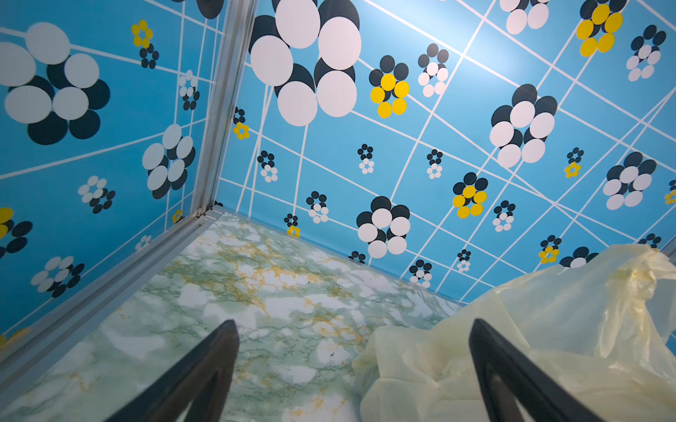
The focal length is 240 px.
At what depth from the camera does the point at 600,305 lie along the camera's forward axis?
206mm

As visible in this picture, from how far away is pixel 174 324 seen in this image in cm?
34.3

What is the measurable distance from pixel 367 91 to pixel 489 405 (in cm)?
53.8

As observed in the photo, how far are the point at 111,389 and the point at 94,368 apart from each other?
0.033m

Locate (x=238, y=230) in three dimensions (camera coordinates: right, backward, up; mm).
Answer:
(-269, -557, -76)

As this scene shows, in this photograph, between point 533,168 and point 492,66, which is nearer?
point 492,66

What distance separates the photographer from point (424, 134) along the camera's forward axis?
56.8 cm

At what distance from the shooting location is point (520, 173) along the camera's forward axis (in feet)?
1.961

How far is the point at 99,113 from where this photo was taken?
0.296 meters

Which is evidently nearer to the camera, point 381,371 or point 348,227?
point 381,371

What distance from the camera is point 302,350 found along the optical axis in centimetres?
38.7

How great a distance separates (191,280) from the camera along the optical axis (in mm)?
409

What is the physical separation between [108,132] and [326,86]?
0.377 meters

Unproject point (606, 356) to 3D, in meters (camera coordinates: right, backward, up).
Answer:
(0.209, -0.195, -0.125)

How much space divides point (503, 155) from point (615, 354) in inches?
18.50

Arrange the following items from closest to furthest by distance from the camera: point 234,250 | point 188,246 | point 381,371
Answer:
point 381,371 → point 188,246 → point 234,250

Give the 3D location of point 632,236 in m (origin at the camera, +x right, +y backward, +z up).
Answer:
(0.768, -0.649, -0.108)

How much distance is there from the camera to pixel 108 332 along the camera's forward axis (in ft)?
0.999

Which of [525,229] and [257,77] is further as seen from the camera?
[525,229]

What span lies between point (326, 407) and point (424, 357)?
0.509ft

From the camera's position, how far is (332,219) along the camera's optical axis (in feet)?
2.125

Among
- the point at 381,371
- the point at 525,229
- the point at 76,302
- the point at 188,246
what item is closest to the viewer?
the point at 381,371

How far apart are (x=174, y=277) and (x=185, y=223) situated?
185 mm
